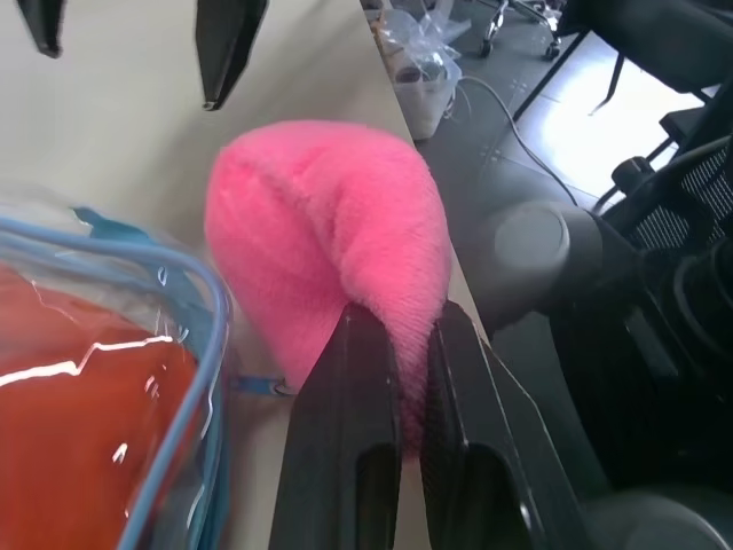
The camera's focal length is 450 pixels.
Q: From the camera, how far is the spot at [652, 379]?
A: It's roughly 27.4 cm from the lens.
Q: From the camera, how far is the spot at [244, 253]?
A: It's roughly 10.9 cm from the lens.
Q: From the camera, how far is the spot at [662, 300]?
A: It's roughly 27.2 cm from the lens.
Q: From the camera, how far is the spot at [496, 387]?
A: It's roughly 6.4 cm from the lens.
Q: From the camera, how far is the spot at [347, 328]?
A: It's roughly 7.1 cm from the lens.
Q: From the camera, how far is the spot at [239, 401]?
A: It's roughly 14.7 cm from the lens.
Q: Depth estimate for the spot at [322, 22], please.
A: Close to 31.0 cm.
